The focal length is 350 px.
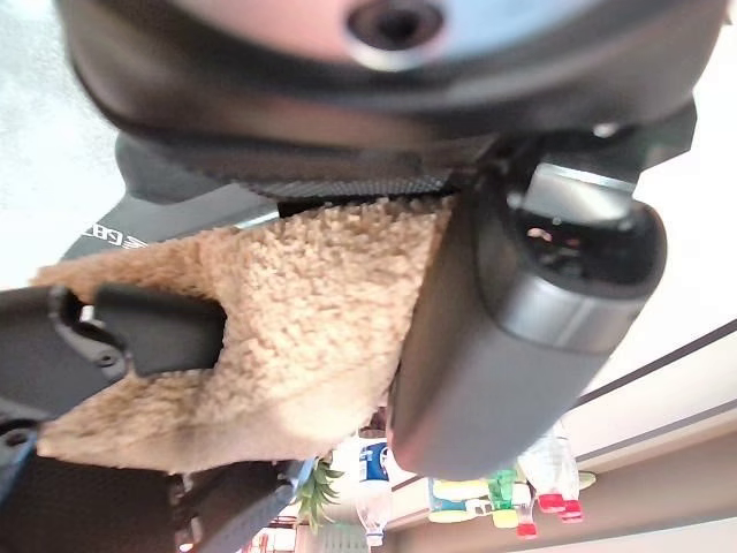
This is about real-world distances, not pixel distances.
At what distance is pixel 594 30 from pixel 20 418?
154mm

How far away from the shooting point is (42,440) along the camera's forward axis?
0.113 m

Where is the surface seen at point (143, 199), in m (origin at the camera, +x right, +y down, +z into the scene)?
(-0.264, -0.101, 0.376)

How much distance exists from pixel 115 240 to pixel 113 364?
399 mm

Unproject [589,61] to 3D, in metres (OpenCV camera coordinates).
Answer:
(0.023, -0.027, 0.040)

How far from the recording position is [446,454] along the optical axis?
9.6 centimetres

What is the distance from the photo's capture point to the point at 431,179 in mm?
65

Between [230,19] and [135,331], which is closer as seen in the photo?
[230,19]

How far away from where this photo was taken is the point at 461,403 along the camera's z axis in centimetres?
7.5

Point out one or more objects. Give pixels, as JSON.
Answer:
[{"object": "cloth", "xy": [287, 311]}]

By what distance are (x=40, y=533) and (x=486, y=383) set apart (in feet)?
0.543

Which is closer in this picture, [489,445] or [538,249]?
[538,249]

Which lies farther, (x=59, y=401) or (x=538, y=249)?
(x=59, y=401)

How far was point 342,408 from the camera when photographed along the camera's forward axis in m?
0.109

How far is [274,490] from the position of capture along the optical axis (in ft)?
0.527

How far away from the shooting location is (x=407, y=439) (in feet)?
0.328

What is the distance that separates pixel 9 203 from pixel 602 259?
1191mm

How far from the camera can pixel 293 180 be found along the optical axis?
65 millimetres
